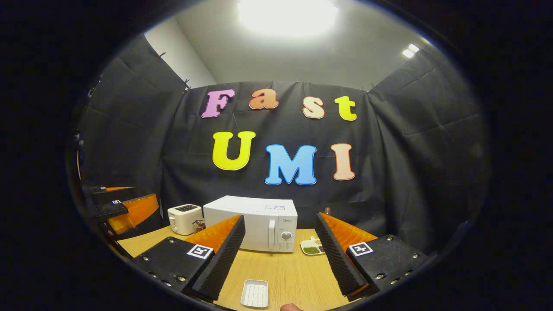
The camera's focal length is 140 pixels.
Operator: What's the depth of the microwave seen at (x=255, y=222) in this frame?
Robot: Estimated at 19.6 inches.
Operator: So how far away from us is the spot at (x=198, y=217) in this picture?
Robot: 24.7 inches.
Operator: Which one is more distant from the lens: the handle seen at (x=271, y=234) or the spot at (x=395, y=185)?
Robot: The spot at (x=395, y=185) sits farther back.
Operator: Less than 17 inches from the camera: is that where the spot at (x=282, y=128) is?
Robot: no
